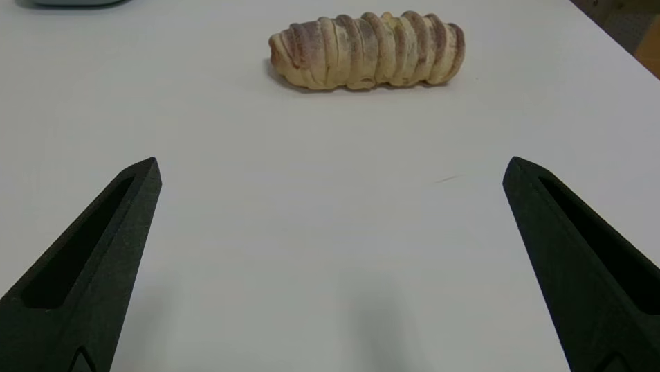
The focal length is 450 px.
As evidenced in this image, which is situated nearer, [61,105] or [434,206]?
[434,206]

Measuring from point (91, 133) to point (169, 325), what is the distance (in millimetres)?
165

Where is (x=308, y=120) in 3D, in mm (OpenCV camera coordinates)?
(-16, -47, 320)

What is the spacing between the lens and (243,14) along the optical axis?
444 millimetres

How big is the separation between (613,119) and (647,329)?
320mm

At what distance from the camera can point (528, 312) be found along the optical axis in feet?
0.709

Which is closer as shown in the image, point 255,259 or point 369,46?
point 255,259

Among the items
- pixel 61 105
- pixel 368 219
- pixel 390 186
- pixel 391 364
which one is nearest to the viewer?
pixel 391 364

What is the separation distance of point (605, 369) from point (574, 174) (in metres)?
0.241

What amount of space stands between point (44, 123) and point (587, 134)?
37.9 cm

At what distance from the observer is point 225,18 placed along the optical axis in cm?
43.4

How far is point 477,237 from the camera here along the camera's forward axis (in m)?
0.249

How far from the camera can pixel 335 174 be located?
0.915ft

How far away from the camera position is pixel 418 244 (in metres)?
0.243

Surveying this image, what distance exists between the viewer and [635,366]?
7.3cm

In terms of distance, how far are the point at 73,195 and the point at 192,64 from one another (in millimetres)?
161

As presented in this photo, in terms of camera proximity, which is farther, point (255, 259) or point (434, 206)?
point (434, 206)

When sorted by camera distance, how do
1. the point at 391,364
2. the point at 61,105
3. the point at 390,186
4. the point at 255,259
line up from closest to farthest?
the point at 391,364
the point at 255,259
the point at 390,186
the point at 61,105

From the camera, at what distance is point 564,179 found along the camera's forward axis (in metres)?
0.290

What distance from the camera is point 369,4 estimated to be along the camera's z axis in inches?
18.80

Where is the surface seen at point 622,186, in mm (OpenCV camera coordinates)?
(178, 0, 288)

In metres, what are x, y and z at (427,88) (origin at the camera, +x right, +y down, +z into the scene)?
(0.075, -0.076, 0.360)

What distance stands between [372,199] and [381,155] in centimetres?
4.2
